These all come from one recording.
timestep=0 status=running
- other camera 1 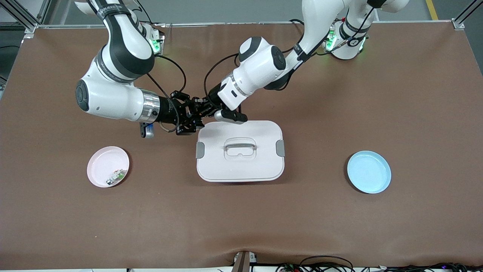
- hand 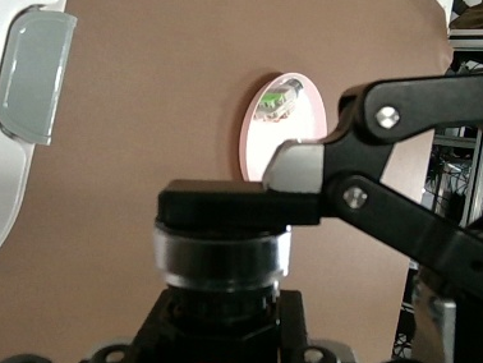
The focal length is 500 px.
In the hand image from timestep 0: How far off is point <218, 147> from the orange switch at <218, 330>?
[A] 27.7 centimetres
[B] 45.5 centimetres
B
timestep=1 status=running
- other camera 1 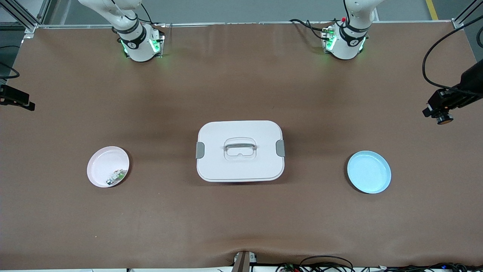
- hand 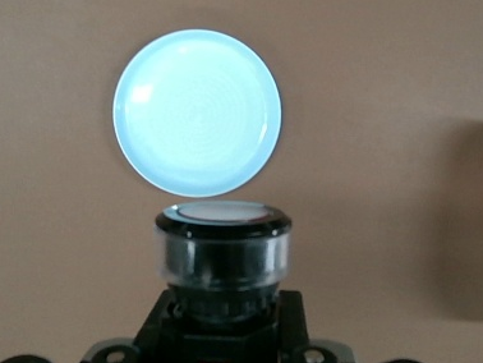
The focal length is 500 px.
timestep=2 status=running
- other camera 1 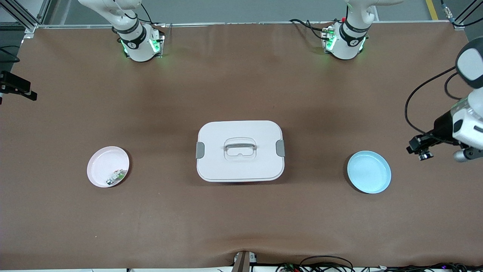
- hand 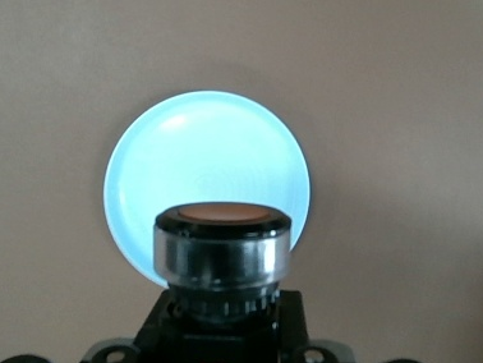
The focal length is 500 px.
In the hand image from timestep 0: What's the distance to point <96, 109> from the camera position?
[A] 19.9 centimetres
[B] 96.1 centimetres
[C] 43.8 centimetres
C
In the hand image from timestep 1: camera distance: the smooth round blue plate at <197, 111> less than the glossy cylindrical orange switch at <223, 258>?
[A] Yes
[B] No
B
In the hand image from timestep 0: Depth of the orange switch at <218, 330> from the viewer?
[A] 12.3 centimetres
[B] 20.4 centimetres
A
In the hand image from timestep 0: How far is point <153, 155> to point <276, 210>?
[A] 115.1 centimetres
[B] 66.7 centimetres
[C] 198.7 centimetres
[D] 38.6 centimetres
D
